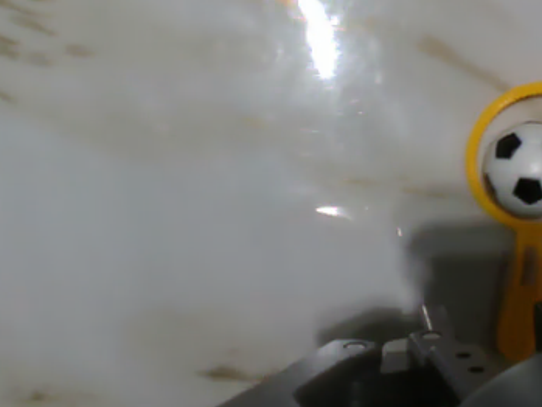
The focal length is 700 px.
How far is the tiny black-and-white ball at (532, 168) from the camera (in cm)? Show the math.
Actual span ≈ 3.4 cm
Endpoints: (532, 123), (532, 218)
Span in the image = 218 − 123 = 95 px
Distance from the camera = focal length × actual span / span in the image = 700 × 3.4 / 95 = 25.1 cm
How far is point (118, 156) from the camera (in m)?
0.275
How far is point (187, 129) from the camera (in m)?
0.275
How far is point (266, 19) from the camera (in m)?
0.273
